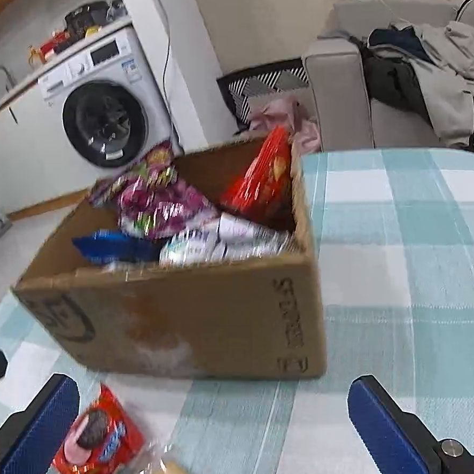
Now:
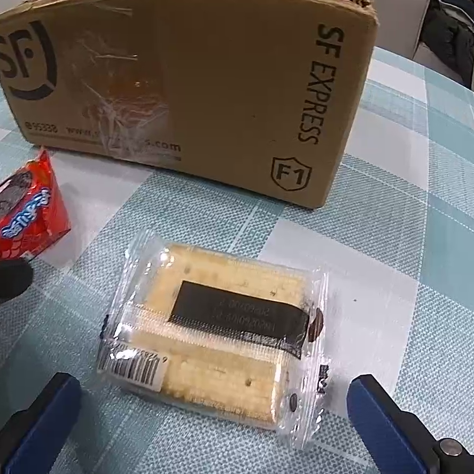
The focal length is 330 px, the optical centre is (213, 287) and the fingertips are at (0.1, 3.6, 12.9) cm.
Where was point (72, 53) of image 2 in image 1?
[101, 315]
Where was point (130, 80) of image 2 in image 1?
[151, 334]
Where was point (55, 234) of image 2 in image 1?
[137, 449]
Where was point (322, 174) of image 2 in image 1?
[316, 358]
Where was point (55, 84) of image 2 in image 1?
[94, 333]
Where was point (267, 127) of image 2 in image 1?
[265, 344]
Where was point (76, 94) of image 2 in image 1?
[114, 339]
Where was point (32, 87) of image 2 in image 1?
[75, 335]
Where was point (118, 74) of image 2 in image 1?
[142, 327]
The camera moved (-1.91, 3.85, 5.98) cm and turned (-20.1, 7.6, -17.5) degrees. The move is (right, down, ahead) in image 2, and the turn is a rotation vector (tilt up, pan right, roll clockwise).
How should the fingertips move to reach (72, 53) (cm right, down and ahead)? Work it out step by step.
Match in image 1: (101, 315)
Lens distortion: too large to triangulate
Depth by eye ~ 11.8 cm
Right of the camera ~ -6.8 cm
Down from the camera ~ -11.3 cm
From the fingertips = (right, down, depth) - fingertips = (-6.8, -11.3, 11.8) - (0.1, 3.6, 12.9) = (-6.9, -14.9, -1.1) cm
Between the fingers? no
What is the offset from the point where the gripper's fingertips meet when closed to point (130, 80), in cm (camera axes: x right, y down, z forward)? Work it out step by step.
Match in image 1: (151, 334)
Lens distortion: too large to triangulate
Depth by eye ~ 12.5 cm
Right of the camera ~ -3.8 cm
Down from the camera ~ -9.4 cm
From the fingertips = (right, down, depth) - fingertips = (-3.8, -9.4, 12.5) - (0.1, 3.6, 12.9) = (-3.9, -13.0, -0.4) cm
Between the fingers? no
